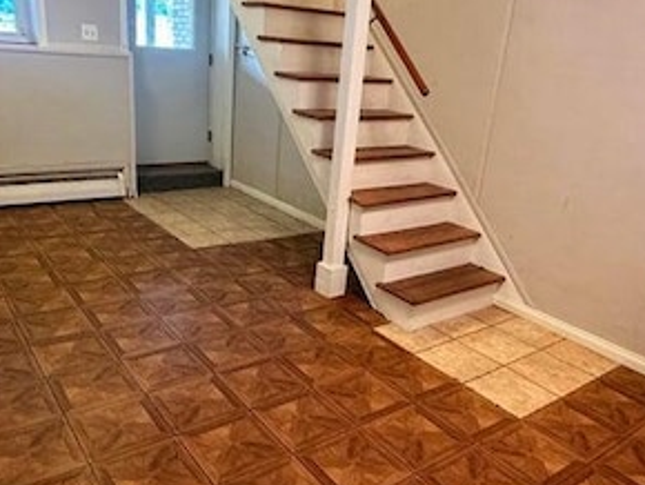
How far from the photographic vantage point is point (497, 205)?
125 inches

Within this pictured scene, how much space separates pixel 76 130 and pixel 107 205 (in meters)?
0.61

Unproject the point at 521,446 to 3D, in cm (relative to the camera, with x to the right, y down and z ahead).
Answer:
(72, 74, 205)

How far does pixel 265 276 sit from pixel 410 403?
137cm

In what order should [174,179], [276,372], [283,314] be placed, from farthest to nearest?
[174,179]
[283,314]
[276,372]

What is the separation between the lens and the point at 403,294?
286cm

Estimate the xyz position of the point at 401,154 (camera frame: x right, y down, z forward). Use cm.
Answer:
(45, -49, 332)

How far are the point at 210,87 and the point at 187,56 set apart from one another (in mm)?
322

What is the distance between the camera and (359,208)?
3.02 m

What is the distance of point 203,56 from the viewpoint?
206 inches

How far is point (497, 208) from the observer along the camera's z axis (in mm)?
3177

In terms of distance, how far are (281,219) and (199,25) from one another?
2003 millimetres

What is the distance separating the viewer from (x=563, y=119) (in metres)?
2.82

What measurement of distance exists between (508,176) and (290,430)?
6.08 ft

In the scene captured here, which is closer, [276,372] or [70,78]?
[276,372]

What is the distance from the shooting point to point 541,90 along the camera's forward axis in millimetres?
2887

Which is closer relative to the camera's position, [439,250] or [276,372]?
[276,372]

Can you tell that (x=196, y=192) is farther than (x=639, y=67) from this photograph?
Yes

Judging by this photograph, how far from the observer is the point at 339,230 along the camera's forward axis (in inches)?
122

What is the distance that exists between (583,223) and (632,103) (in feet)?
1.91

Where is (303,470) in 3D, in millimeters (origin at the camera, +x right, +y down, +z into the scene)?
(-64, 746, 1829)

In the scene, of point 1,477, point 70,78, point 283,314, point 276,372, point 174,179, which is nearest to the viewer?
point 1,477

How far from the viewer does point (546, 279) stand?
9.86ft
